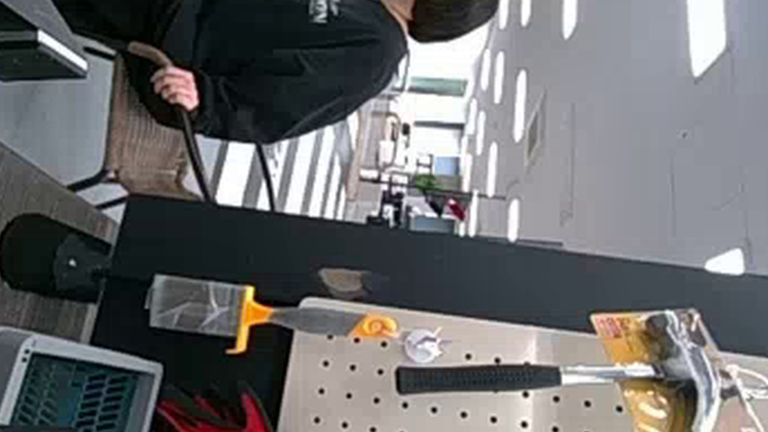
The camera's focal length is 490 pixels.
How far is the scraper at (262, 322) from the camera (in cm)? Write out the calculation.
Real size: about 23.6 cm
Edges: (148, 308), (386, 337)
Size in pixels = sqrt((386 - 148)^2 + (337 - 308)^2) = 240 px
Depth = focal length * real size / size in pixels = 490 * 23.6 / 240 = 48.2 cm
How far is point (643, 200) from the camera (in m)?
2.798
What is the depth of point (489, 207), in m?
4.399
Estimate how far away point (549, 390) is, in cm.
47.2
